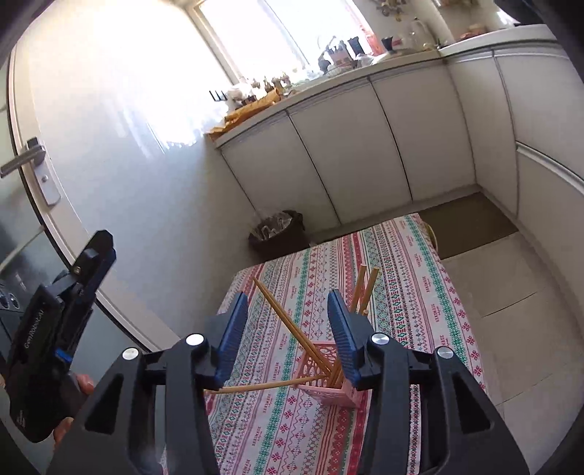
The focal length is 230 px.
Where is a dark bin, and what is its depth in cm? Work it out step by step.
Pixel: (292, 239)
Edge pixels: (249, 244), (303, 226)
Size in pixels = √((303 − 249)² + (244 − 226)²) = 57 px
Actual size ≈ 26.3 cm
Depth = focal length × actual size ÷ size in pixels = 230 × 26.3 ÷ 57 = 106.1 cm
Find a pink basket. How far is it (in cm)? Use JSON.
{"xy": [345, 396], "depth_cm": 22.8}
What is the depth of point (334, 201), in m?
1.077
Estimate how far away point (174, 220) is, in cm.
69.9
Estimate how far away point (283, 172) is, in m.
1.044
